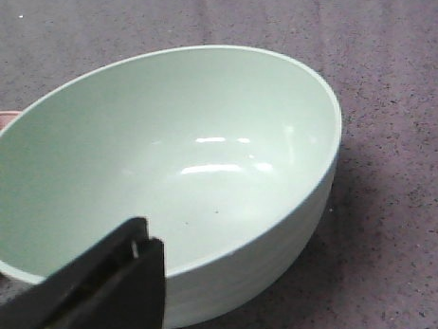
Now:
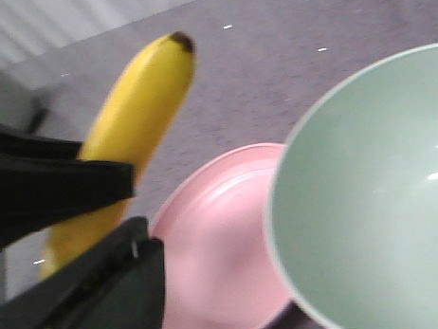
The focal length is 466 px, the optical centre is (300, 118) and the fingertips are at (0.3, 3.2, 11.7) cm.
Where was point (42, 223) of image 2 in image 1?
out of view
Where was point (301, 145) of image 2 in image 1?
[40, 116]
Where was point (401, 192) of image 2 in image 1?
[153, 179]
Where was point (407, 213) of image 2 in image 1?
[154, 199]
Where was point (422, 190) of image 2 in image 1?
[174, 179]
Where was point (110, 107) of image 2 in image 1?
out of view
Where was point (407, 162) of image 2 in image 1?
[166, 151]
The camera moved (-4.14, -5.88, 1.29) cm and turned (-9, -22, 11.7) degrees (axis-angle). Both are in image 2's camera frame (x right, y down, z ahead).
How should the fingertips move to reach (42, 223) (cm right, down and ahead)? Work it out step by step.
Match in image 1: out of view, so can't triangulate
Estimated depth ≈ 24.7 cm
Right of the camera ≈ -13.5 cm
Down from the camera ≈ 5.5 cm
Offset = (right, down, depth) - fingertips = (-13.5, 5.5, 24.7) - (0.3, 3.2, 11.7) = (-13.8, 2.3, 13.0) cm
Is that point where the fingertips would close? no
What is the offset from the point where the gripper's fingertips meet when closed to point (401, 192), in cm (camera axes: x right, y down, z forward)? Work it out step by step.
Match in image 1: (153, 179)
Lens distortion: small
With the camera's turn undone = (153, 179) rotated by (9, 22, -11.7) degrees = (343, 113)
Disparity in y = 113 - 192 = -79 px
Pixels from centre = 113 - 118 = -5 px
Depth = (focal length × move down - pixels from centre × move ahead) / disparity = (466 × (-5.88) - (-5) × 1.29) / (-79) = (-2740.08 - (-6.45)) / (-79) = -2733.63 / (-79) = 34.6 cm
Right of the camera = (x - centre x) × depth / focal length = (401 - 300) × 34.6 / 466 = 7.5 cm
Down from the camera = (y - centre y) × depth / focal length = (192 - 118) × 34.6 / 466 = 5.5 cm
Offset = (right, down, depth) - fingertips = (7.5, 5.5, 34.6) - (0.3, 3.2, 11.7) = (7.2, 2.3, 22.9) cm
Is that point where the fingertips would close? no
